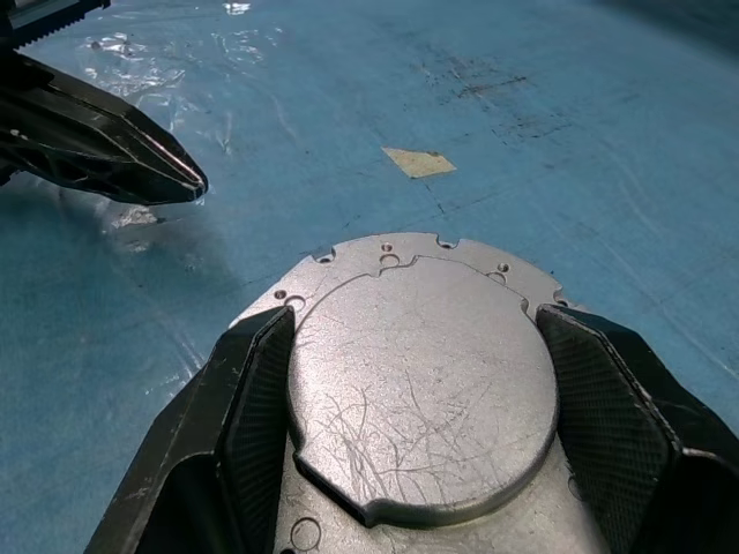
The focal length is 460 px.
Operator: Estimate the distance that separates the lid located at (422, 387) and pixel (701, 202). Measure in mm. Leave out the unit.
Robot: 193
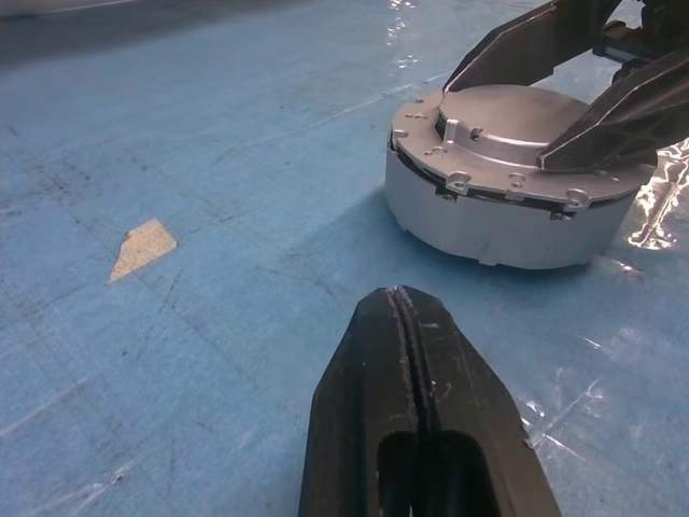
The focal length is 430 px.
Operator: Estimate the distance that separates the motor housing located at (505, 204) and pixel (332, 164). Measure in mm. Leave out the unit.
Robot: 107
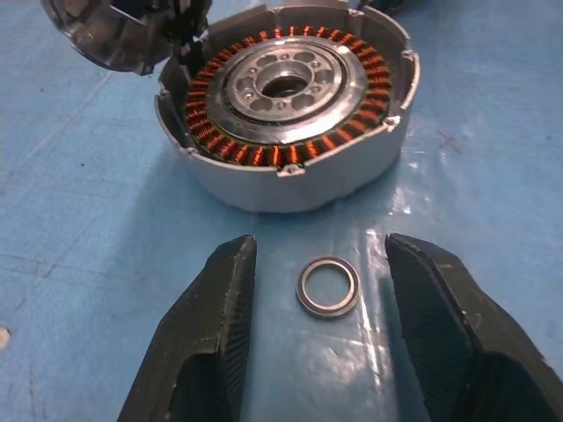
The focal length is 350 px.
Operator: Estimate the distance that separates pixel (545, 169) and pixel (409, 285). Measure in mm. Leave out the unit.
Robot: 73
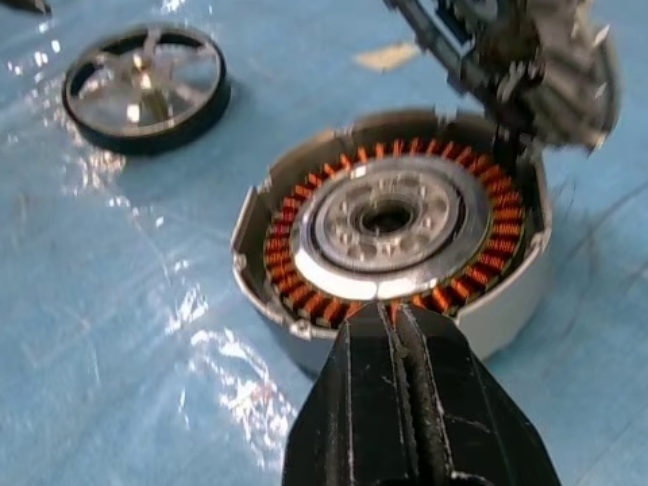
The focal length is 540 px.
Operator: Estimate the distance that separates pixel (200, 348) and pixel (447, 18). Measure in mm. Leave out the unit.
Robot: 125
